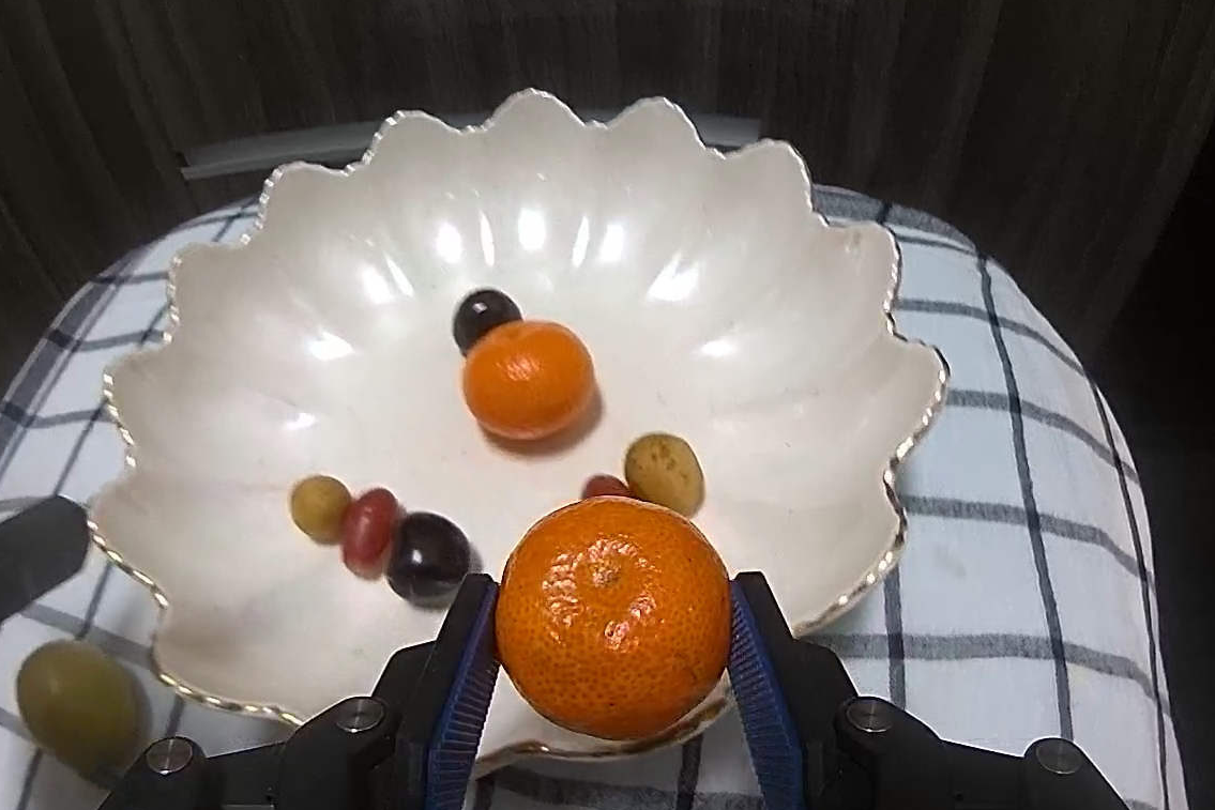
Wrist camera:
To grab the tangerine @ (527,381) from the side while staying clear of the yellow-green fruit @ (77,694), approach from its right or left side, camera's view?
right
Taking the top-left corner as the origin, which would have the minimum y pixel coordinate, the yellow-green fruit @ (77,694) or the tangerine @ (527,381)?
the tangerine
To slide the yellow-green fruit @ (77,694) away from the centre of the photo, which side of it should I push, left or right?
right
